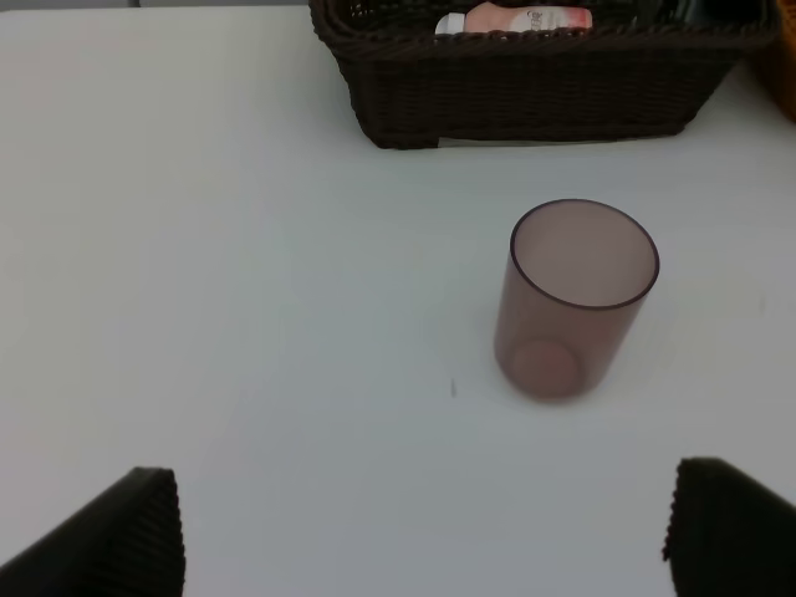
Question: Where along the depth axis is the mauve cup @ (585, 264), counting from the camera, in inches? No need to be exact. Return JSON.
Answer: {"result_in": 15}

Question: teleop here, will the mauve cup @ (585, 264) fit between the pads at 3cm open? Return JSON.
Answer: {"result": false}

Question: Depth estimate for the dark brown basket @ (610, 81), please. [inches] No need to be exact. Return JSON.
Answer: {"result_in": 19}

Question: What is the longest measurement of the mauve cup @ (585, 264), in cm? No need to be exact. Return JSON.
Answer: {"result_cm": 10}

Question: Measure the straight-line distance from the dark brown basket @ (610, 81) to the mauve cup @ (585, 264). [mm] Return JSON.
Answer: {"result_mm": 163}

